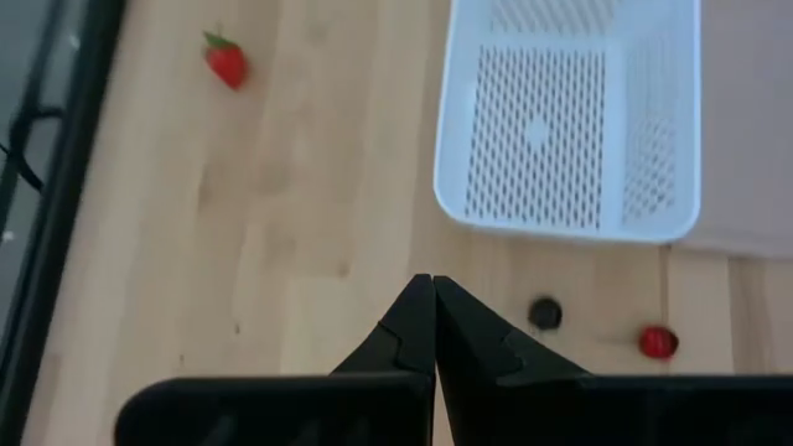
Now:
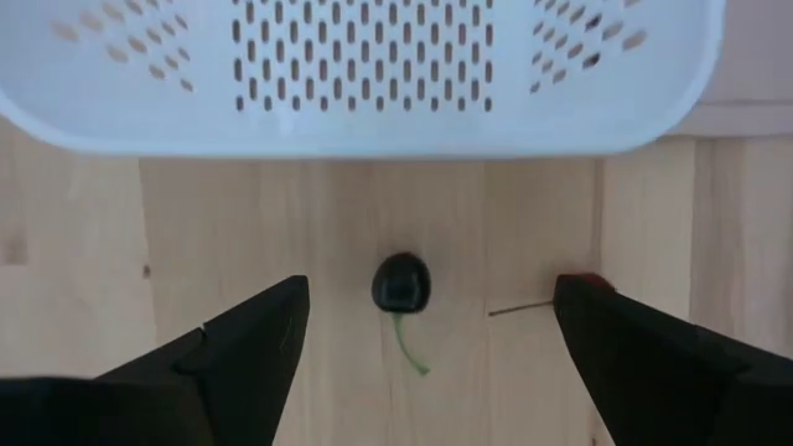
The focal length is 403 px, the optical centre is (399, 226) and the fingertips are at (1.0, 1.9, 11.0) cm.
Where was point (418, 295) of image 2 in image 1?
[556, 319]
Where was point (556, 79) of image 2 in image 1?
[636, 217]
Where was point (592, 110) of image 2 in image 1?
[652, 230]
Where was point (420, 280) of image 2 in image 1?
[556, 312]
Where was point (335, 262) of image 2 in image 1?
[507, 297]
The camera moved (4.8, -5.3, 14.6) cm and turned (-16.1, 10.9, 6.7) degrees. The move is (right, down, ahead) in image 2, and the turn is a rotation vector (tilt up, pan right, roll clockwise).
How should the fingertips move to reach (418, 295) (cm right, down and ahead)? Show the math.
In image 1: (556, 319)
Lens distortion: small
Without the rotation = (556, 319) rotated by (16.1, -10.9, -6.7) degrees = (473, 189)
Disparity in y = 189 - 295 = -106 px
Pixels from centre = 189 - 226 = -37 px
Depth = (focal length × move down - pixels from centre × move ahead) / disparity = (403 × (-5.3) - (-37) × 14.6) / (-106) = (-2135.9 - (-540.2)) / (-106) = -1595.7 / (-106) = 15.1 cm
Right of the camera = (x - centre x) × depth / focal length = (418 - 399) × 15.1 / 403 = 0.7 cm
Down from the camera = (y - centre y) × depth / focal length = (295 - 226) × 15.1 / 403 = 2.6 cm
Offset = (right, down, depth) - fingertips = (0.7, 2.6, 15.1) - (1.0, 1.9, 11.0) = (-0.3, 0.7, 4.1) cm
If I closed now, would that point be between the fingertips? no
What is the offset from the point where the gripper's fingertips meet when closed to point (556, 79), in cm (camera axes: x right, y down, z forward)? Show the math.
In image 1: (636, 217)
Lens distortion: small
Without the rotation = (636, 217) rotated by (16.1, -10.9, -6.7) degrees = (543, 83)
Disparity in x = 543 - 556 = -13 px
Pixels from centre = 543 - 399 = 144 px
Depth = (focal length × move right - pixels from centre × move ahead) / disparity = (403 × 4.8 - 144 × 14.6) / (-13) = (1934.4 - 2102.4) / (-13) = -168 / (-13) = 12.9 cm
Right of the camera = (x - centre x) × depth / focal length = (556 - 399) × 12.9 / 403 = 5.0 cm
Down from the camera = (y - centre y) × depth / focal length = (79 - 226) × 12.9 / 403 = -4.7 cm
Offset = (right, down, depth) - fingertips = (5.0, -4.7, 12.9) - (1.0, 1.9, 11.0) = (4.0, -6.6, 1.9) cm
If I closed now, would that point be between the fingertips? no
